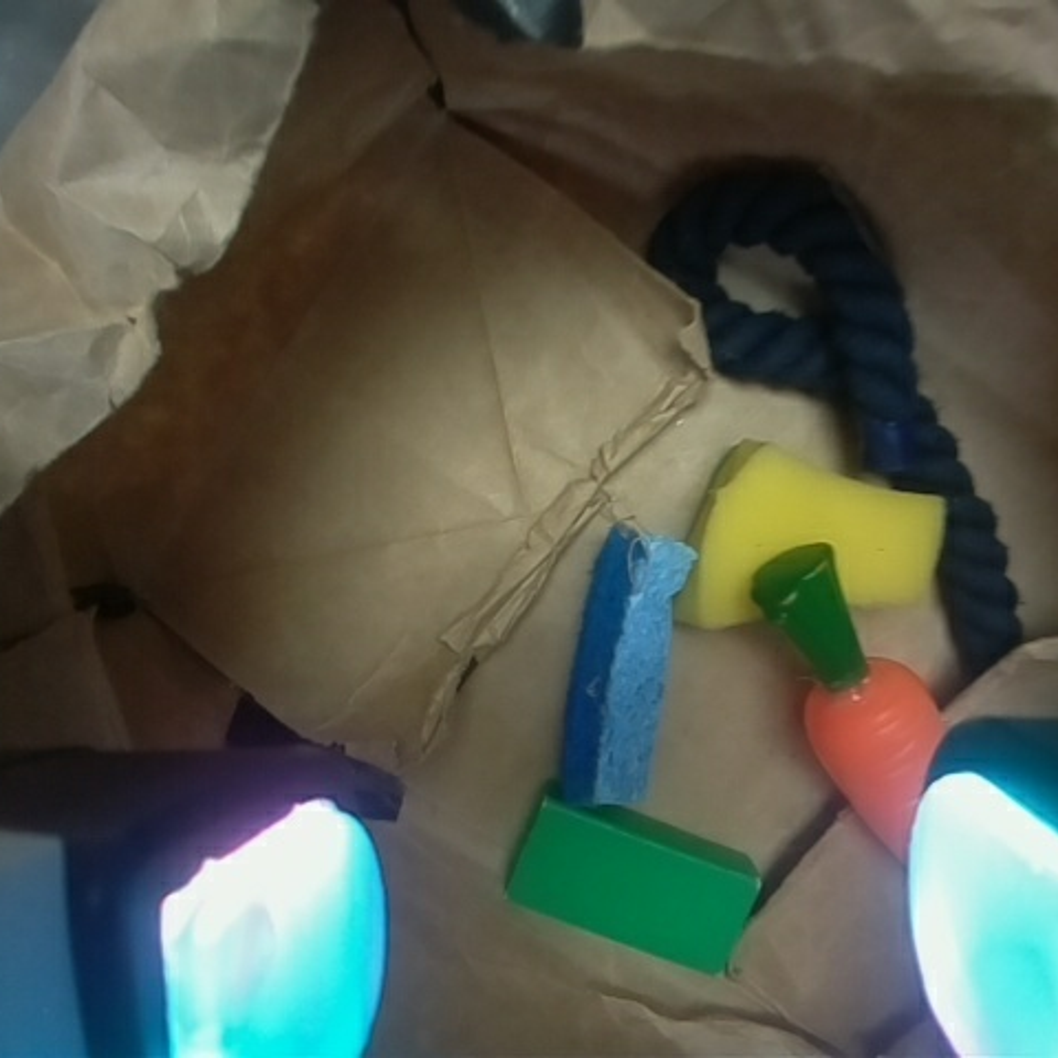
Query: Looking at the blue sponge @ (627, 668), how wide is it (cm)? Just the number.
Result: 2.2
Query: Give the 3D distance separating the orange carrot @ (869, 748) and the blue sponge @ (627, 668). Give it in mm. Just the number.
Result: 57
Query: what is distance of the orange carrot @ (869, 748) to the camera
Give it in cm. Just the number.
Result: 16.0
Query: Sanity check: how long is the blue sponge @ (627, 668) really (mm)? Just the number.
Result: 64
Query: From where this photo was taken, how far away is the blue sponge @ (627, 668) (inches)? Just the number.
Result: 6.5
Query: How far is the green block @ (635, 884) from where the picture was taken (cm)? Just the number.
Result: 18.2
